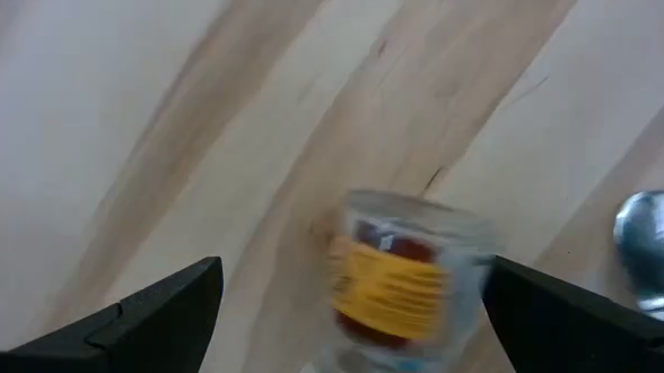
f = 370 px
What's the depth to the small spice jar at x=417, y=246? Roughly is fine. Write numbers in words.
Answer:
Nine centimetres
Which side would I find the small spice jar at x=417, y=246 on relative to my fingers, left or right?
Answer:
Right
